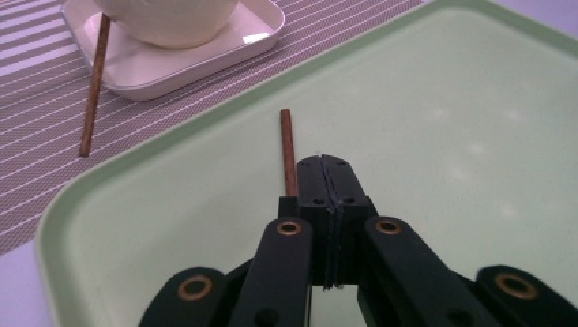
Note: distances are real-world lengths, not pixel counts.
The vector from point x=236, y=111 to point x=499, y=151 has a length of 17 centimeters.
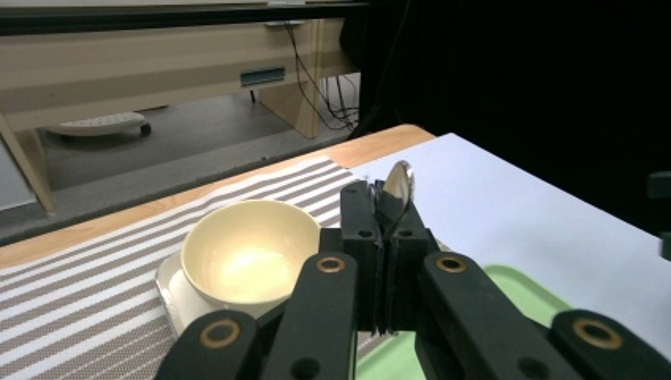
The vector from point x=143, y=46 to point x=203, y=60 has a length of 21 centimeters.
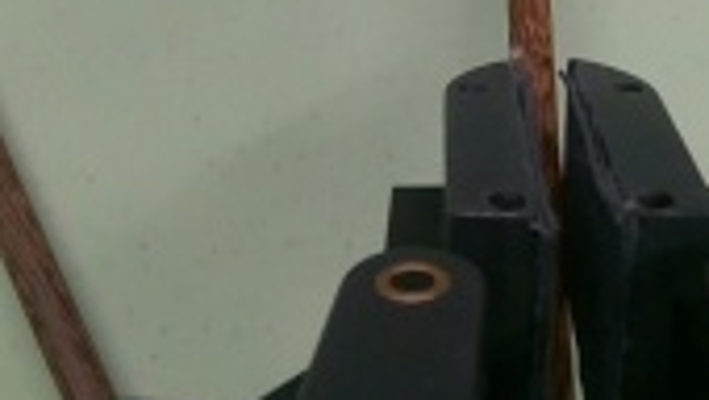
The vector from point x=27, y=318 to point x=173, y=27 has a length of 5 centimeters.
